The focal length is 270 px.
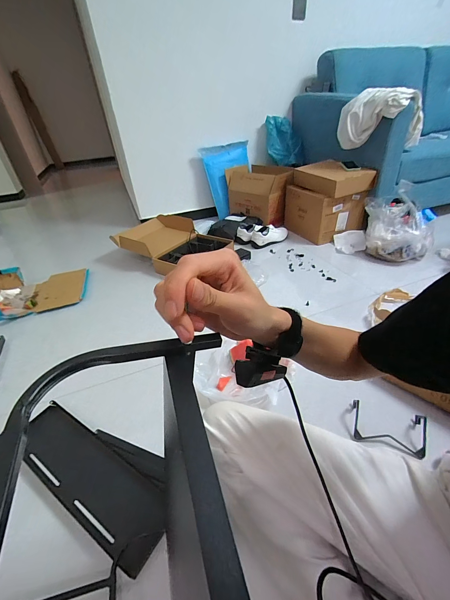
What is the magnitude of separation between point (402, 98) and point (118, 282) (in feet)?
5.17

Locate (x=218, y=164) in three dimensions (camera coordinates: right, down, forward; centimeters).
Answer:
(-4.6, -92.8, 187.0)

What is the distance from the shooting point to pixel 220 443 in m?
0.54

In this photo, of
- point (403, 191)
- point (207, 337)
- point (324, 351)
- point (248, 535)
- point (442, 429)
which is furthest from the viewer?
point (403, 191)

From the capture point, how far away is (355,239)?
4.968 ft

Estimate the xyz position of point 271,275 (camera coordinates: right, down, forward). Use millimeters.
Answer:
(221, -115, 1284)

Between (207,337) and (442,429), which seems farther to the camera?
(442,429)

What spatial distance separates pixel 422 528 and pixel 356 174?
4.759 feet

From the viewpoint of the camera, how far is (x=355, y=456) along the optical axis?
497 mm

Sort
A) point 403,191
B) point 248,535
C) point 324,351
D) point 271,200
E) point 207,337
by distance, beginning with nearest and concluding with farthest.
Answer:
point 207,337 < point 324,351 < point 248,535 < point 403,191 < point 271,200

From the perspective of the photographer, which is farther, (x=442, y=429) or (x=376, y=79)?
(x=376, y=79)

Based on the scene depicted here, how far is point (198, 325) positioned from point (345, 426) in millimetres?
650

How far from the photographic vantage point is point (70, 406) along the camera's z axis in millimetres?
780

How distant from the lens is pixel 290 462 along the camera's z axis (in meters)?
0.50

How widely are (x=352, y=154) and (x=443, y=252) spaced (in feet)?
2.28

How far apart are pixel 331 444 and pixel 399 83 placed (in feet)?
8.34

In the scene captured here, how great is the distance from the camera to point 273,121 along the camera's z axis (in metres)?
1.88

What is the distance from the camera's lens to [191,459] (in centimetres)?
16.4

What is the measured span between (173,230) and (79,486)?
4.402 feet

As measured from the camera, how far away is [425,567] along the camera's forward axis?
367 mm

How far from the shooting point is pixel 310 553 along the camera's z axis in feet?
1.45

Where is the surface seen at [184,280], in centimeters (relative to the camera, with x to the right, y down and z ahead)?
(-2.9, -1.4, 19.4)

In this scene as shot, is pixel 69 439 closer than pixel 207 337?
No
